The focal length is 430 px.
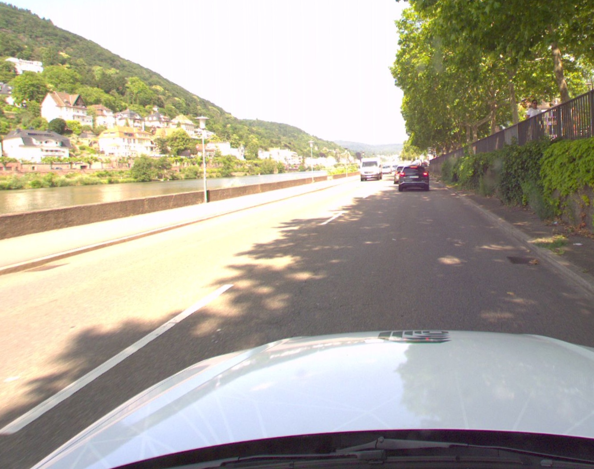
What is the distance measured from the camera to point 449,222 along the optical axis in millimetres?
10875

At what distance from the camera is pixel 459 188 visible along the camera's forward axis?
21.8 metres

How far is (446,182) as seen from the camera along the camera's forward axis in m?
28.6

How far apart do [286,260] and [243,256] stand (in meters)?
1.04

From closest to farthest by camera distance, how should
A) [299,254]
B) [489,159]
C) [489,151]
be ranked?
[299,254] < [489,159] < [489,151]

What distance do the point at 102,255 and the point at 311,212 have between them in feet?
22.3

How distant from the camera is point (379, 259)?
279 inches

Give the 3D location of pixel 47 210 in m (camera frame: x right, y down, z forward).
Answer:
(-6.47, -0.81, 13.90)

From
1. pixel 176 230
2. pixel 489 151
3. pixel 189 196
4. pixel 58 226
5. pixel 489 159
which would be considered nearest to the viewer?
pixel 176 230

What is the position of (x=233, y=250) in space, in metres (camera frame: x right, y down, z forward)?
(-1.08, 0.27, 8.92)

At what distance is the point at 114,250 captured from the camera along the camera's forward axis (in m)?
10.5

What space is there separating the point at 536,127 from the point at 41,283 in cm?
1120

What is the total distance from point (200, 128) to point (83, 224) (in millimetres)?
8009

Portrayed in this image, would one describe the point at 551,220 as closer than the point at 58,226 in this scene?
Yes

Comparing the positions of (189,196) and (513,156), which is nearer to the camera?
(513,156)

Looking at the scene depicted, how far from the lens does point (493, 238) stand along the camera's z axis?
8277 mm

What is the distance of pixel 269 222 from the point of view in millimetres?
12989

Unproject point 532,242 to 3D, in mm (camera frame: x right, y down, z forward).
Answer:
(4153, 211, 7025)

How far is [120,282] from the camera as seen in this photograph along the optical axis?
7.10 meters

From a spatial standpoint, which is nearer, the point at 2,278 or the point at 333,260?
the point at 333,260

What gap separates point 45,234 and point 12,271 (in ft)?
15.4

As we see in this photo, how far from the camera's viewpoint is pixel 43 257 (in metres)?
9.87

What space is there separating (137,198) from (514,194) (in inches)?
524
